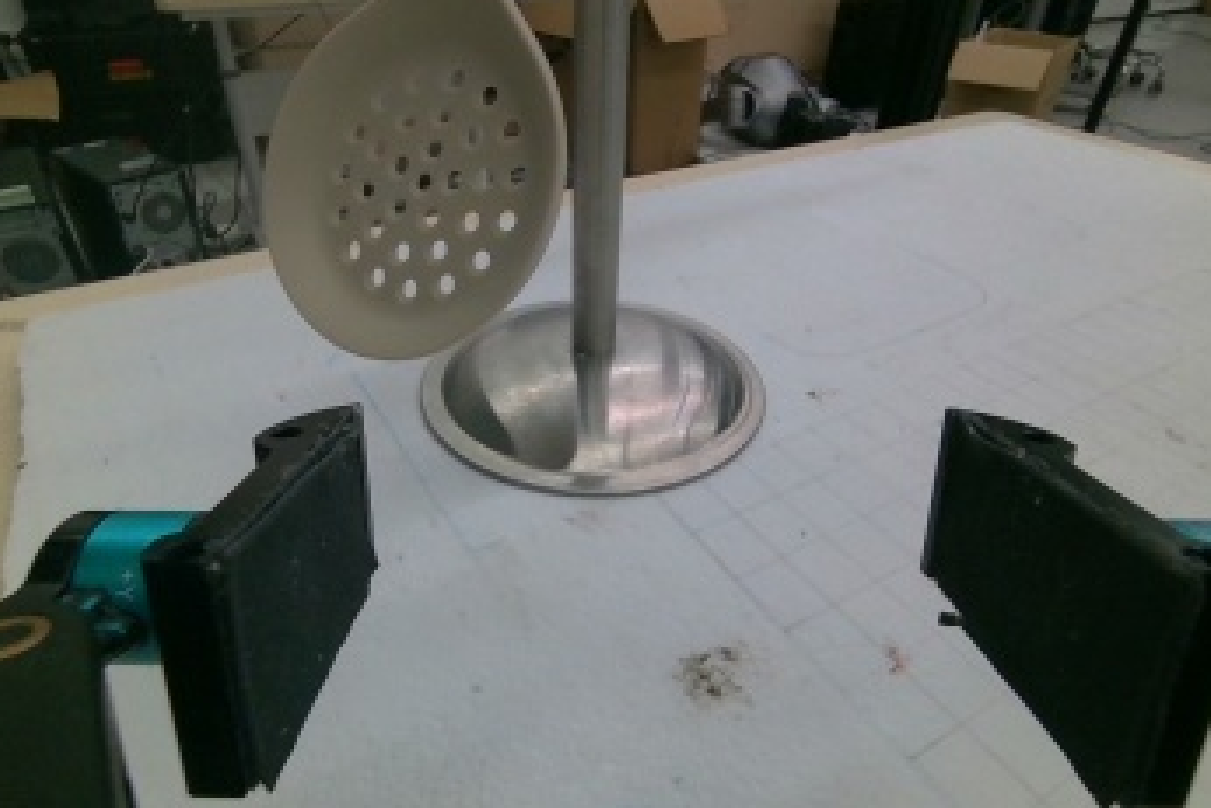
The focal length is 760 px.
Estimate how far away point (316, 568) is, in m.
0.077
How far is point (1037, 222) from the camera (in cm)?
49.9
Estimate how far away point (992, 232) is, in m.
0.483
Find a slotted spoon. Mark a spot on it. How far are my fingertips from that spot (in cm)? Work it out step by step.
Where the fingertips would meet: pixel (639, 466), depth ~ 11.4 cm
Slotted spoon: pixel (418, 173), depth ~ 27.5 cm
Forward = object depth - fingertip depth = 27.5 - 11.4 = 16.1 cm
Right of the fingertips ~ -6.6 cm
Down from the fingertips ~ -9.5 cm
Straight-line distance = sqrt(forward**2 + right**2 + down**2) = sqrt(16.1**2 + (-6.6)**2 + (-9.5)**2) = 19.8 cm
